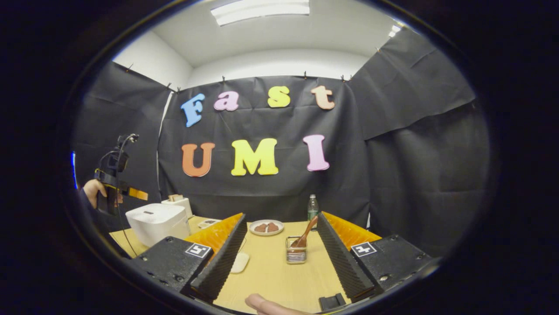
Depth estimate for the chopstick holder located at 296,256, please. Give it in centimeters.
35.6 cm
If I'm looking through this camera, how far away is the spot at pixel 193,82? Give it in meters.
1.358 m
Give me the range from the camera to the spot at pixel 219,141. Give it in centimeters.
103.9 cm
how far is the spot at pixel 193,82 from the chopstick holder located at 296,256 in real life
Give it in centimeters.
226.6 cm
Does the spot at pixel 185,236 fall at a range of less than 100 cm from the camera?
yes
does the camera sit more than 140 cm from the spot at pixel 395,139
no
